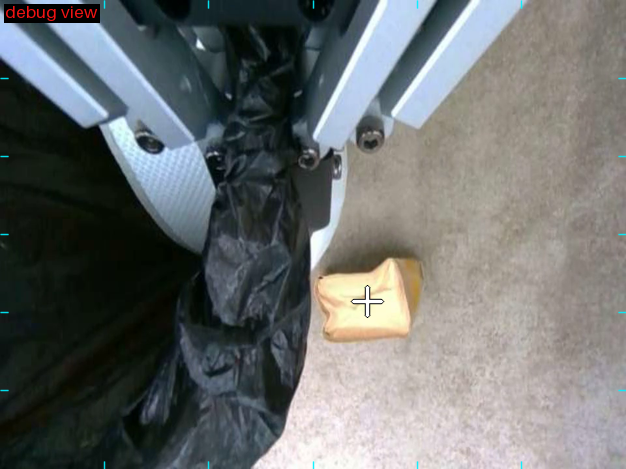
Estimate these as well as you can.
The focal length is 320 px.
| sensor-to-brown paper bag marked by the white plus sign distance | 46.6 cm |
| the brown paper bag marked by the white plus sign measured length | 15.0 cm |
